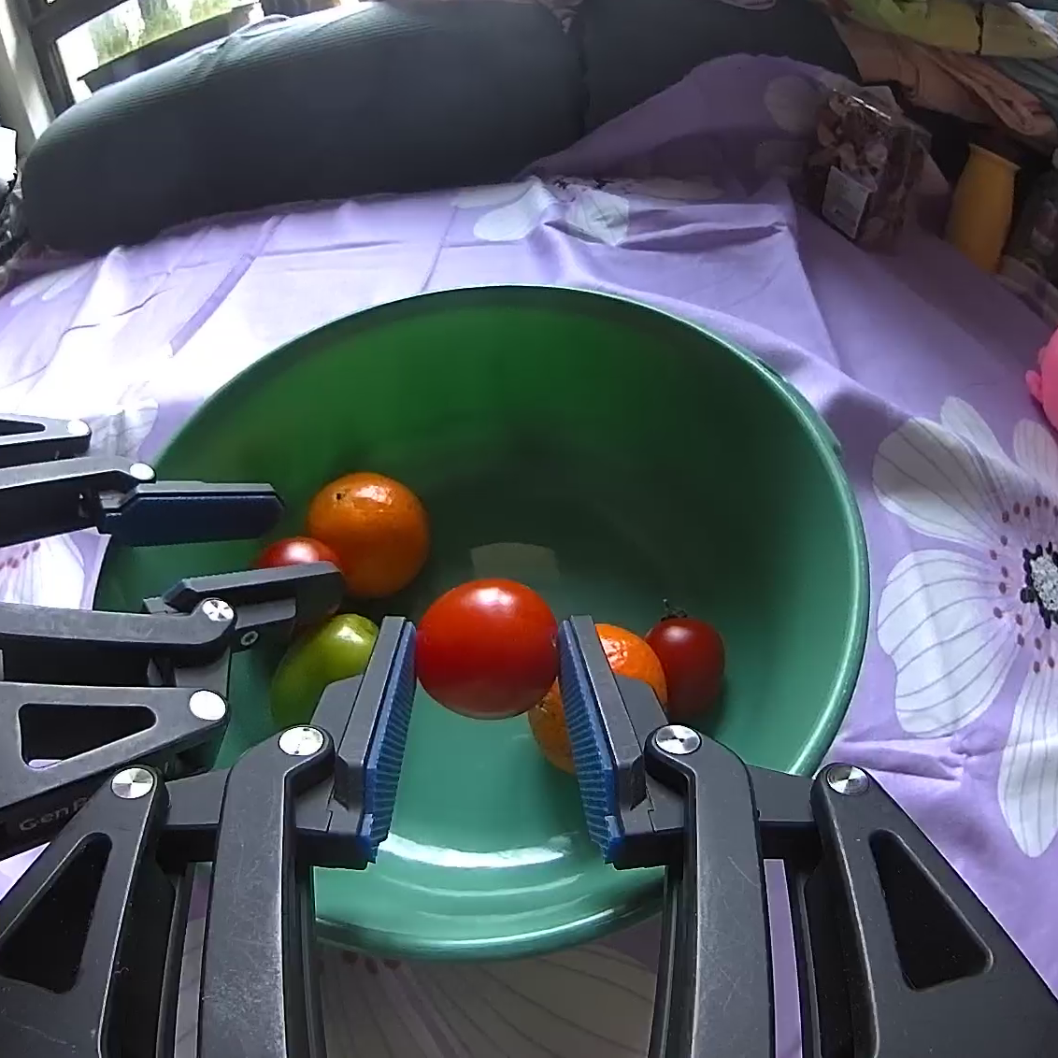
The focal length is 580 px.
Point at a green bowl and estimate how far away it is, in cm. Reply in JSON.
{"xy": [586, 448], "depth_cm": 22.4}
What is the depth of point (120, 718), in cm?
8.0
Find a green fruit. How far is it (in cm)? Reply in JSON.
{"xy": [327, 654], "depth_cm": 16.4}
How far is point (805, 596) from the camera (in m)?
0.131
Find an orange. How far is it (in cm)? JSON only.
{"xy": [363, 515], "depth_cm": 19.0}
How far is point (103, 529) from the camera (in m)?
0.128
